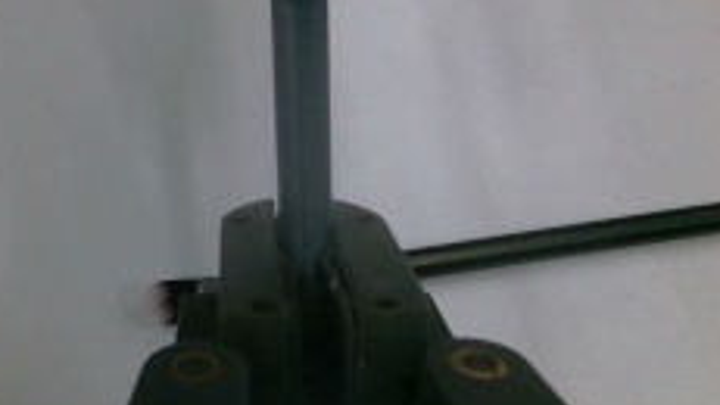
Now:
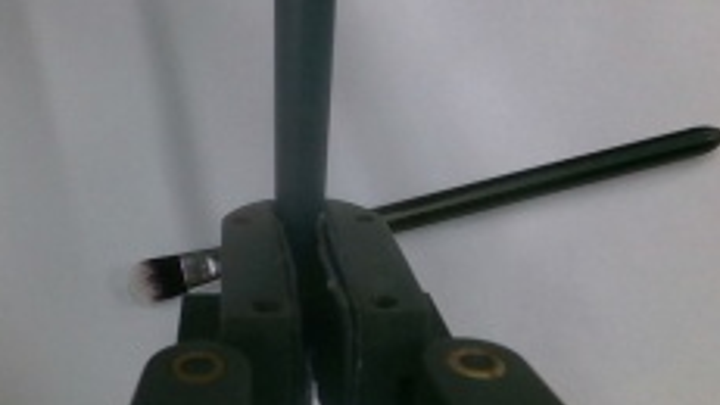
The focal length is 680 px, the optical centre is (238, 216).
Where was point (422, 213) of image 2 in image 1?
[453, 260]
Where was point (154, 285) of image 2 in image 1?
[167, 309]
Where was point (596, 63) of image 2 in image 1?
[648, 118]
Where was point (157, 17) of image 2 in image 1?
[193, 19]
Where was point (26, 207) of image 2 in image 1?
[39, 209]
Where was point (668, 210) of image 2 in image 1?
[708, 282]
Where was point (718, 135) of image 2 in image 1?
out of view
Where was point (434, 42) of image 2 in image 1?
[482, 77]
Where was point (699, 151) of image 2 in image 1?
out of view
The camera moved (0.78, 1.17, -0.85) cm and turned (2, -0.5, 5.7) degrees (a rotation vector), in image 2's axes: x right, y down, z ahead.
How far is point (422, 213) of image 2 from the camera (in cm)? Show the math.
Same point in image 1: (453, 260)
Lens distortion: small
With the camera's turn undone = (453, 260) rotated by (-2, 0.5, -5.7) degrees = (465, 262)
Parallax in y = 262 − 213 = 49 px
Pixels from centre = 262 − 216 = 46 px
Depth = (focal length × move down − pixels from centre × move ahead) ÷ parallax = (680 × 1.17 − 46 × (-0.85)) ÷ 49 = (795.6 − (-39.1)) ÷ 49 = 834.7 ÷ 49 = 17.0 cm
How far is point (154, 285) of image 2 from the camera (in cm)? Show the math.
Same point in image 1: (167, 309)
Lens distortion: small
With the camera's turn undone = (167, 309) rotated by (-2, 0.5, -5.7) degrees = (183, 340)
Parallax in y = 340 − 285 = 55 px
Pixels from centre = 340 − 216 = 124 px
Depth = (focal length × move down − pixels from centre × move ahead) ÷ parallax = (680 × 1.17 − 124 × (-0.85)) ÷ 55 = (795.6 − (-105.4)) ÷ 55 = 901 ÷ 55 = 16.4 cm
